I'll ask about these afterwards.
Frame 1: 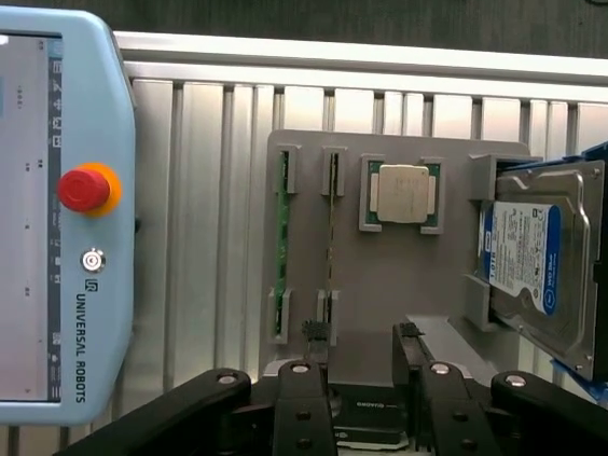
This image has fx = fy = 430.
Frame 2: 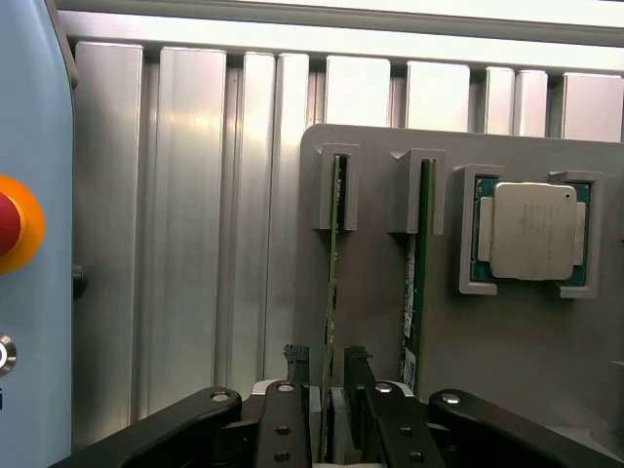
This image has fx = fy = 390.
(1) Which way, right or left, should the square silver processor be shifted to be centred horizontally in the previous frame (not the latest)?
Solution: left
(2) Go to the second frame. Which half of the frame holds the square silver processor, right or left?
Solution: right
